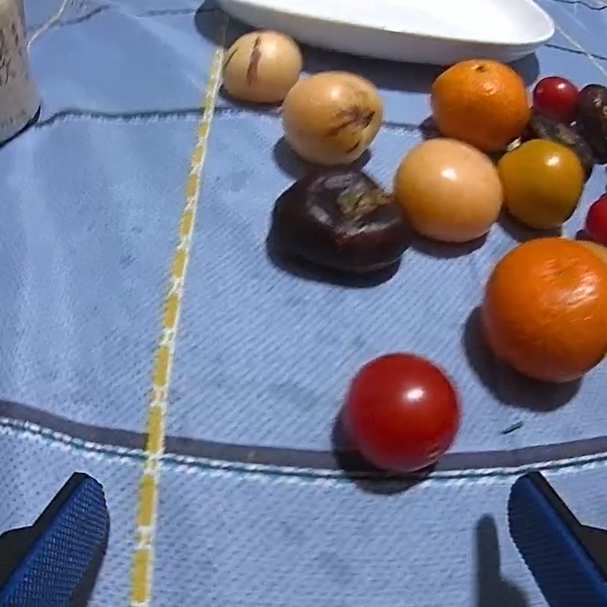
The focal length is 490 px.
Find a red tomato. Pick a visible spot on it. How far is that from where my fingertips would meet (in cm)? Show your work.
Where the fingertips would meet: pixel (304, 470), depth ≈ 13.1 cm
Red tomato: pixel (399, 408), depth ≈ 11.4 cm
Ahead = object depth - fingertip depth = 11.4 - 13.1 = -1.7 cm
Right of the fingertips ≈ 2.3 cm
Down from the fingertips ≈ -1.9 cm
Distance = √(ahead² + right² + down²) = √((-1.7)² + 2.3² + (-1.9)²) = 3.4 cm
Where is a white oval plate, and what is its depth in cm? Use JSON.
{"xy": [382, 2], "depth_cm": 32.0}
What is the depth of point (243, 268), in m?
0.17
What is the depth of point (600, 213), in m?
0.17
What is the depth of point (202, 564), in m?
0.11
